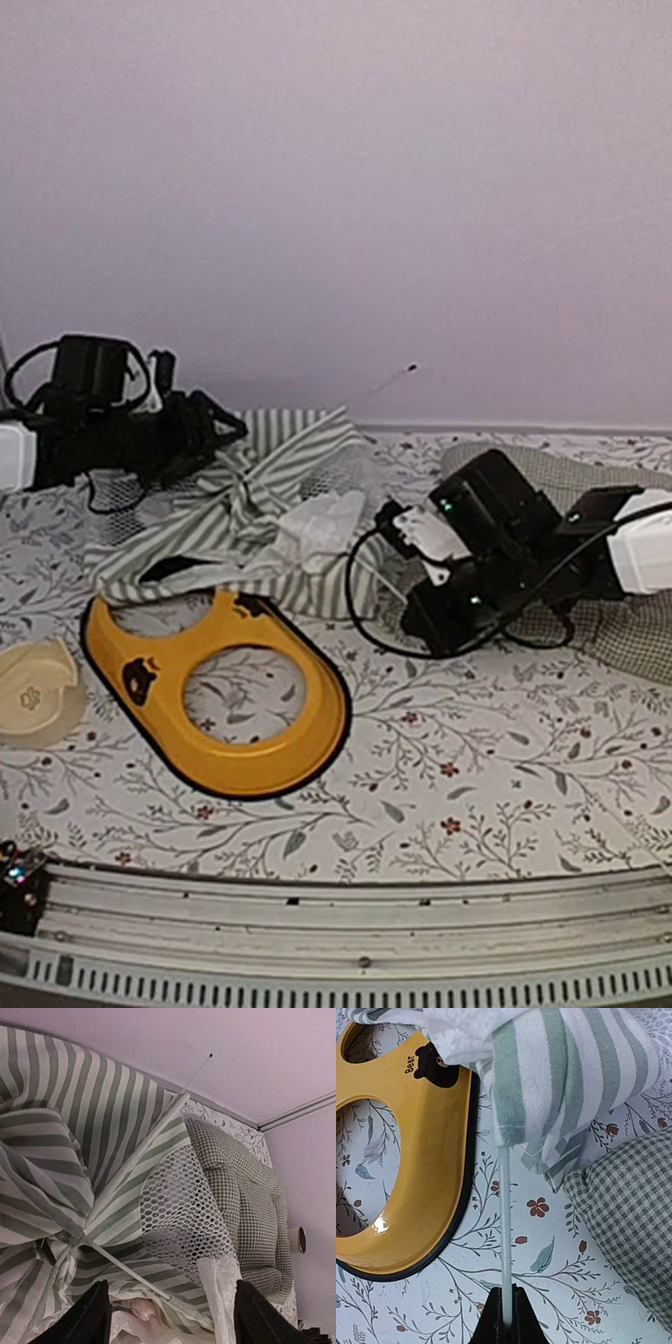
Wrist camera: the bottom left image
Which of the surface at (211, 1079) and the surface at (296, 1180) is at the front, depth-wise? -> The surface at (211, 1079)
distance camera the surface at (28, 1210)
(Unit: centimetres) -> ~11.4 cm
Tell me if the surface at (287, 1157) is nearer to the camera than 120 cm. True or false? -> True
